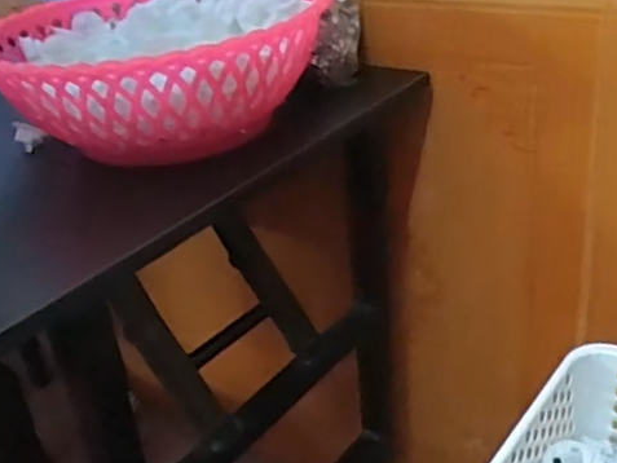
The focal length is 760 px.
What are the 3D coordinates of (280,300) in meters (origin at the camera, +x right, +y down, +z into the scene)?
(-0.028, 0.069, 0.757)

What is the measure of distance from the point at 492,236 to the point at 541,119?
152 mm

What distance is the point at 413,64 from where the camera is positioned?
0.78 meters

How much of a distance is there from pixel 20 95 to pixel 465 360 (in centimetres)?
58.7

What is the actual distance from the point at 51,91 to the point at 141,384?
0.748 feet

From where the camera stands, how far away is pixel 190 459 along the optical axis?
65.3 cm

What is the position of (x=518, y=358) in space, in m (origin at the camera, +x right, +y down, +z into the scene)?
(0.239, 0.145, 0.859)

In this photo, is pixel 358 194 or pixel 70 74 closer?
pixel 70 74

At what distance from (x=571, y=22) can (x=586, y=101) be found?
0.240 feet

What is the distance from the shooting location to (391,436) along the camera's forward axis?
993 mm

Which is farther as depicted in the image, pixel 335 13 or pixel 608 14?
pixel 335 13

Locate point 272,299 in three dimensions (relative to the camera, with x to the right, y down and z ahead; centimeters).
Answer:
(-3.6, 6.7, 75.0)

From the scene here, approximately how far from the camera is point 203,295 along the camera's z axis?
129.7cm

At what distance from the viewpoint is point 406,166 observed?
2.659ft

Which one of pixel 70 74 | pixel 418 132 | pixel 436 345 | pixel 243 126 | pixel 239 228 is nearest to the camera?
pixel 70 74

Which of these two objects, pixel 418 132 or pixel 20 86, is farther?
pixel 418 132

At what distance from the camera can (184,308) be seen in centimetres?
128.2

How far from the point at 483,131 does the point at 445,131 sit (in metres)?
0.04

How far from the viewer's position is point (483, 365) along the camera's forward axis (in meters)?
0.90

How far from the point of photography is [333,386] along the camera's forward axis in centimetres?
104.4

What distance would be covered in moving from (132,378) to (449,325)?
46.8cm

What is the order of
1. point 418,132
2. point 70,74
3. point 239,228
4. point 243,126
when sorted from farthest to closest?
point 418,132, point 239,228, point 243,126, point 70,74

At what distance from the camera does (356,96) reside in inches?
33.89
